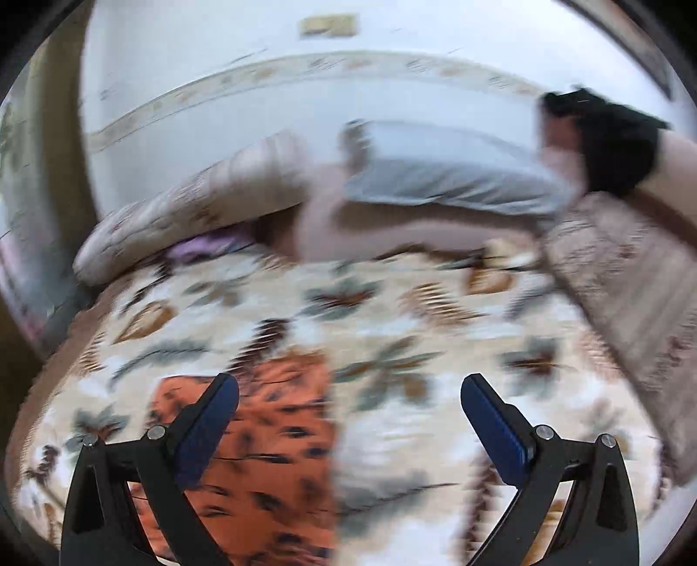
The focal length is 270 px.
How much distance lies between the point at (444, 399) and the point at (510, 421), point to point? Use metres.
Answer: 0.288
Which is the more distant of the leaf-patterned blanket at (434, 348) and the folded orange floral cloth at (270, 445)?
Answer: leaf-patterned blanket
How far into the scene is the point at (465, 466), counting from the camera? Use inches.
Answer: 9.8
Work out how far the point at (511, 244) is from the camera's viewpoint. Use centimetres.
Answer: 57.7
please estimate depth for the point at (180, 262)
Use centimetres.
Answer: 57.4
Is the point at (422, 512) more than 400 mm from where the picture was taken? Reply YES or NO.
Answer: NO
